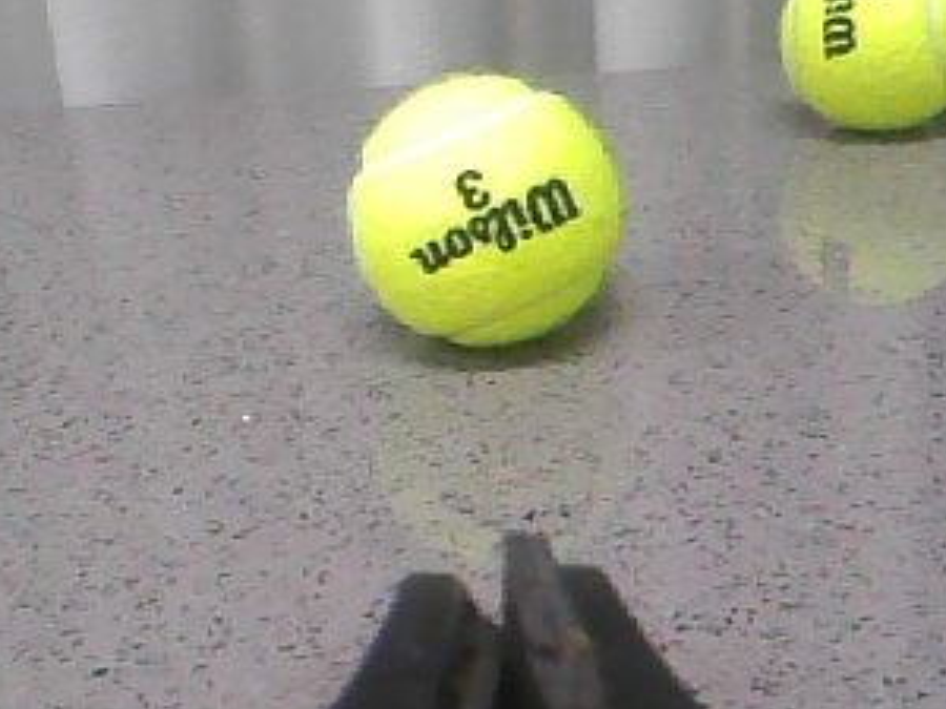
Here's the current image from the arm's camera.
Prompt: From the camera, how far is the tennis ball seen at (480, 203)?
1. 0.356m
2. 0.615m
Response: 1. 0.356m

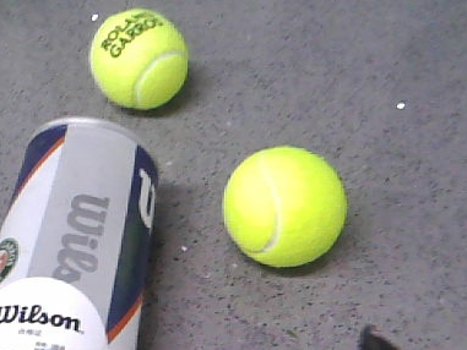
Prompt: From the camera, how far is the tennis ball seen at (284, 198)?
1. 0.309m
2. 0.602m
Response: 1. 0.309m

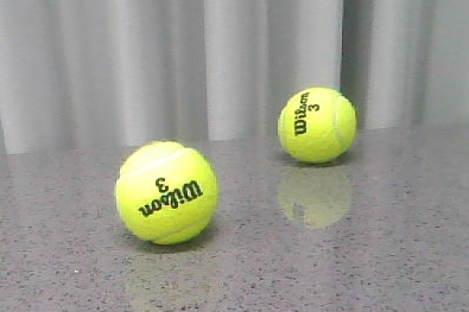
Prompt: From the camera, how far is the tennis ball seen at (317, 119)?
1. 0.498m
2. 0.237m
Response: 1. 0.498m

